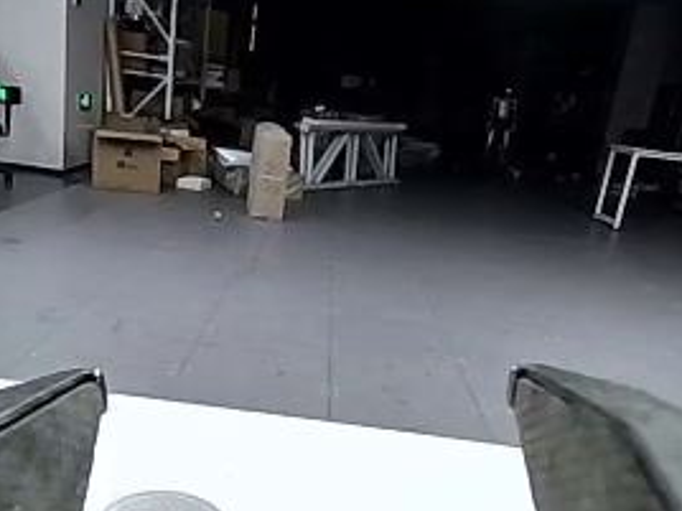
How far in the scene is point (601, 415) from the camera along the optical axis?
76 millimetres

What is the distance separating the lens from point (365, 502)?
1.259 feet

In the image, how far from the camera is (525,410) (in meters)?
0.095

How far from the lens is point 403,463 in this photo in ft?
1.398

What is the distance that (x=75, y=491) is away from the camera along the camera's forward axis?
0.088m

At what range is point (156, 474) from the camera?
1.248 feet

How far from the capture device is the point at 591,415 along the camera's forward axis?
0.077 meters
